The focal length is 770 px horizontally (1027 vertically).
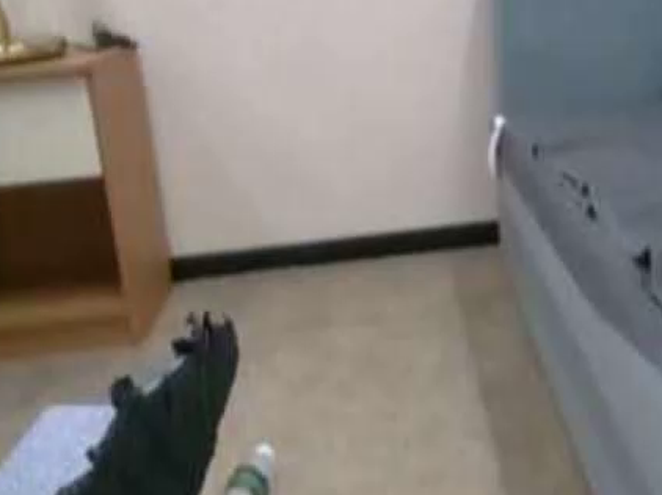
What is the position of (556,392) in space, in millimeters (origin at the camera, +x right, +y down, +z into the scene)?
(365, 176, 1194)

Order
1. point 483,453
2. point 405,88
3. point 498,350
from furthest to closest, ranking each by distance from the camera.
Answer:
point 405,88
point 498,350
point 483,453

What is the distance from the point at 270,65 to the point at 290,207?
0.848 feet

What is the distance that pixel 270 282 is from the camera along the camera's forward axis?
1.92 meters

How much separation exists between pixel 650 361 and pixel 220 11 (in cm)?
142.5

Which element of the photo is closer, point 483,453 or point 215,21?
point 483,453

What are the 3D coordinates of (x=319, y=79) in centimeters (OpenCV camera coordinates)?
(-1.8, -29.8, 190.6)

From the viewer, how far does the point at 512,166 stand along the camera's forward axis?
137.2cm

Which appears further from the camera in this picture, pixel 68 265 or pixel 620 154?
pixel 68 265

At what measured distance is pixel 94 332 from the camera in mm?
1712

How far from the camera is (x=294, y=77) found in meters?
1.91

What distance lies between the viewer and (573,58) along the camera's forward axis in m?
1.68

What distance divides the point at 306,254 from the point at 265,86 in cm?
31.9

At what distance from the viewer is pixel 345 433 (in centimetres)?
127.9

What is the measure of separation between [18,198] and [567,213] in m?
1.36

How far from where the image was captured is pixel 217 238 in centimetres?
198.9

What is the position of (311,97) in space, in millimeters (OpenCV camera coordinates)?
(-36, -266, 1915)

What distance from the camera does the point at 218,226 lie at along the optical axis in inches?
78.10

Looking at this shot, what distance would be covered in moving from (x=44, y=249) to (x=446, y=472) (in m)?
1.16

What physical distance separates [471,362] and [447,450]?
26.9cm

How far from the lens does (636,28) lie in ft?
5.40

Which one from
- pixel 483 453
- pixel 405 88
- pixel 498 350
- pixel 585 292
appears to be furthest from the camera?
pixel 405 88
